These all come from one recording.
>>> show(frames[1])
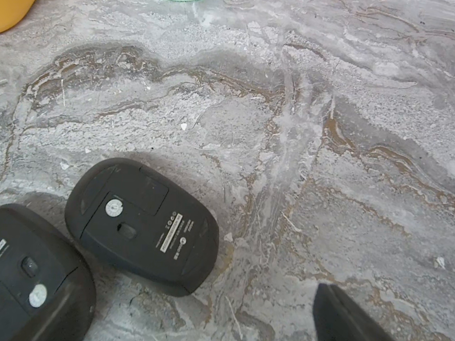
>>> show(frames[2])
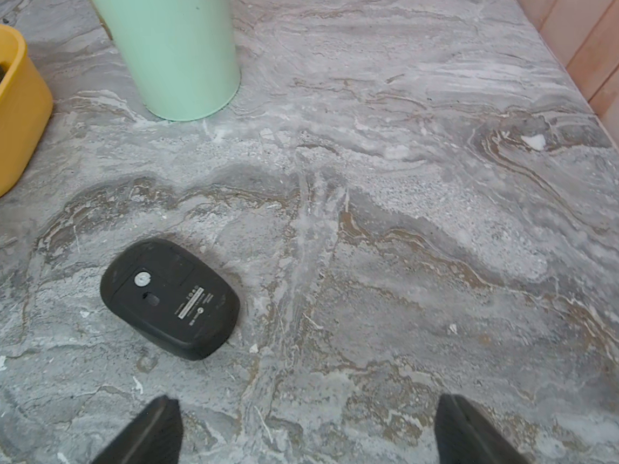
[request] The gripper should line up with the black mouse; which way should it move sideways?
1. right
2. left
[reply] 2. left
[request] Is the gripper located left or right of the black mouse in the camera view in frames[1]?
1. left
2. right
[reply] 2. right
